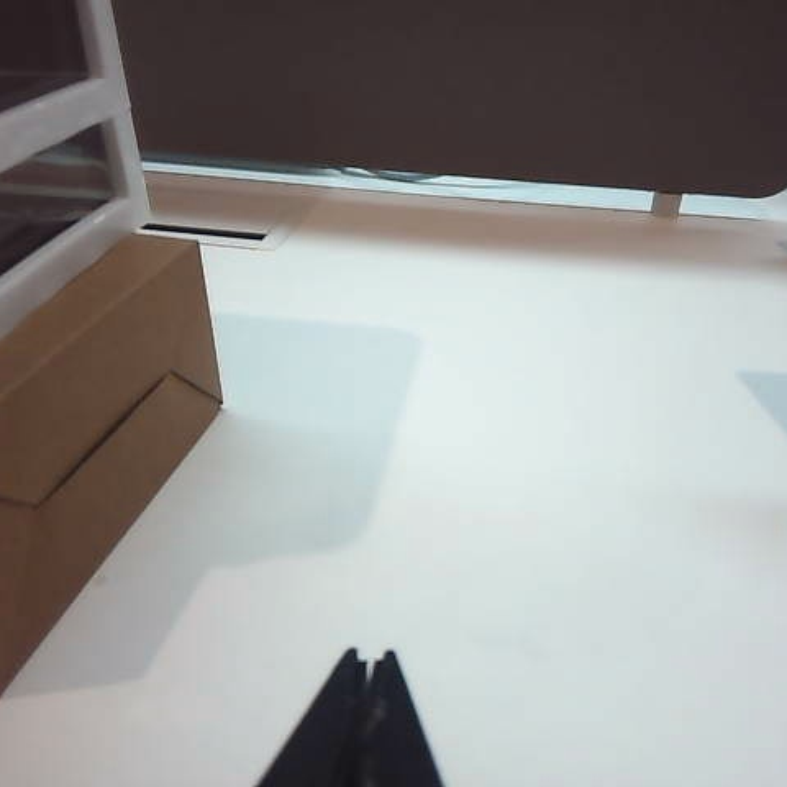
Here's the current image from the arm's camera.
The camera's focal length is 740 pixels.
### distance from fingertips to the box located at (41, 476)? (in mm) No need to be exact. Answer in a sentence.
Measured at the fingertips, my distance to the box located at (41, 476) is 195 mm.

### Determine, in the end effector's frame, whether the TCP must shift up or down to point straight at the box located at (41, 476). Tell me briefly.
It's down.

